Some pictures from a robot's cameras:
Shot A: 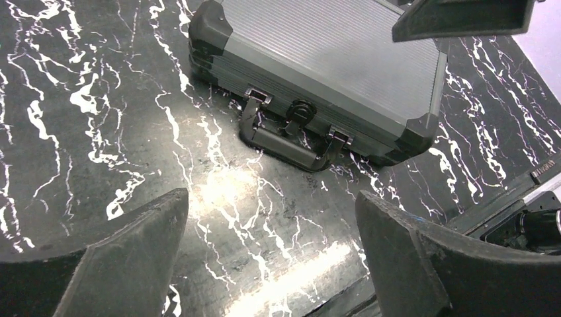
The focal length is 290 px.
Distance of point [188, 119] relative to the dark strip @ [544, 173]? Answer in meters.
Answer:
0.643 m
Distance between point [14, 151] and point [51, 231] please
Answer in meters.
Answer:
0.102 m
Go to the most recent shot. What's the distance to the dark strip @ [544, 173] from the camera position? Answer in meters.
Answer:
0.530 m
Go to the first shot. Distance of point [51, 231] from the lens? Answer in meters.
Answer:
0.305 m
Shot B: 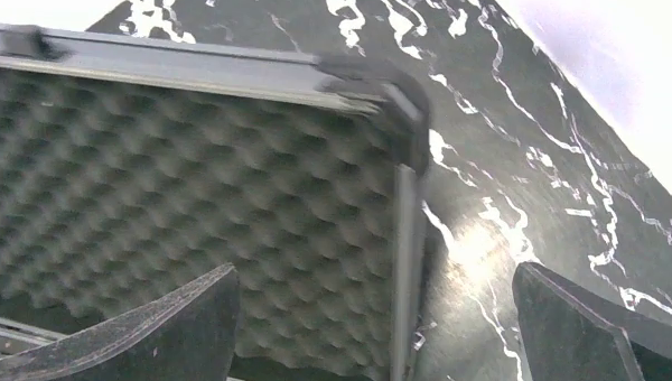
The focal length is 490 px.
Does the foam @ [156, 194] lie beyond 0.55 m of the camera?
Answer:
no
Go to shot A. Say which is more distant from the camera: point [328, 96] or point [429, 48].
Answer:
point [429, 48]
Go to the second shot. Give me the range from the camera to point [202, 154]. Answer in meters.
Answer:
0.246 m
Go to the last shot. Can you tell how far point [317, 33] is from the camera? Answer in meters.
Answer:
0.427 m
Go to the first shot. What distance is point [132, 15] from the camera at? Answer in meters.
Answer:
0.409 m
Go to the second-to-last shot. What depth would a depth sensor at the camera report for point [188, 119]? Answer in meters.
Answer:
0.383 m
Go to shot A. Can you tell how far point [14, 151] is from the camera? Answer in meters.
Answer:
0.318 m
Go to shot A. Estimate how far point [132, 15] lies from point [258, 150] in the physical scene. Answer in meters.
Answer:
0.269 m
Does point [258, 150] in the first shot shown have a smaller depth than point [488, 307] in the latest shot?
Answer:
no
